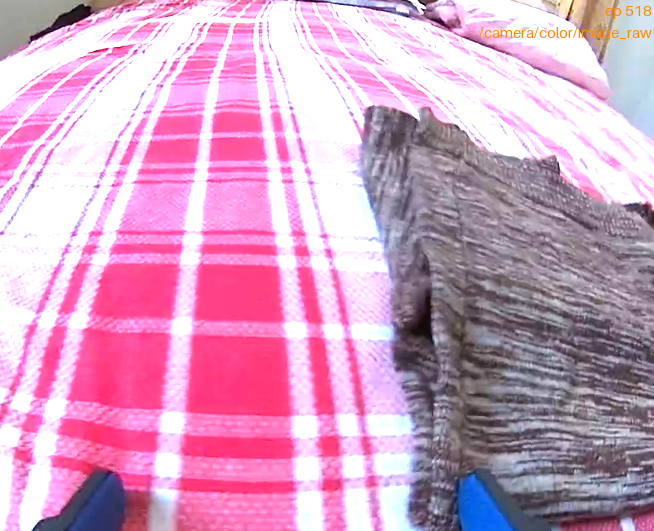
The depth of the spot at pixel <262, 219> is 20 centimeters.
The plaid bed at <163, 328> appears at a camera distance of 14 centimeters.
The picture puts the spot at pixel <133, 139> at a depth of 25 centimeters.
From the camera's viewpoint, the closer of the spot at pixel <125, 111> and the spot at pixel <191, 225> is the spot at pixel <191, 225>.
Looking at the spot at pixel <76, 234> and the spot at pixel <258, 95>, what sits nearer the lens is the spot at pixel <76, 234>.
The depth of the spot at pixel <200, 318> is 15 centimeters.
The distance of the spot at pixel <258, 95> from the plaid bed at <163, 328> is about 24 centimeters.
